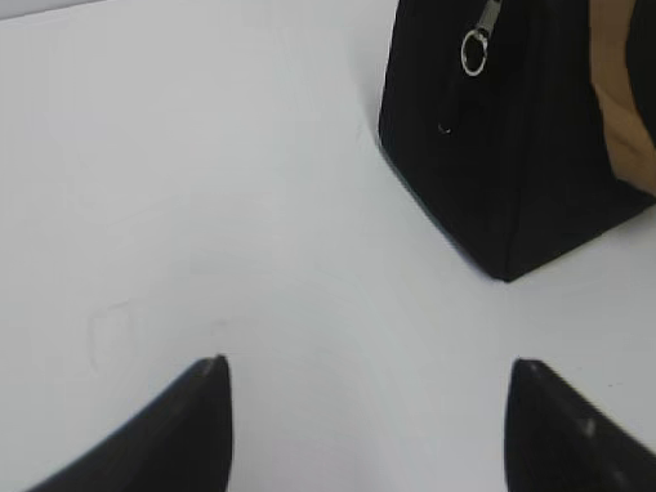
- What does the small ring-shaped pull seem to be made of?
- Shiny silver metal
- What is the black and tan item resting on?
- A white surface
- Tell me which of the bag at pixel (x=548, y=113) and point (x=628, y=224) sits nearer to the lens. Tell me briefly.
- Going with the bag at pixel (x=548, y=113).
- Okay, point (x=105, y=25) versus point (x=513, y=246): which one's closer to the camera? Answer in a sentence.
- That would be point (x=513, y=246).
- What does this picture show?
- A black and tan bag-like item with a metal ring pull sits on a plain white surface, with two dark gripper fingers at the bottom edge.
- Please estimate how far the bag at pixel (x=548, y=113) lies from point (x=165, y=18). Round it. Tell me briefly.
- About 17 inches apart.
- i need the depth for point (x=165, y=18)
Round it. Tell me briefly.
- Maybe 23 inches.
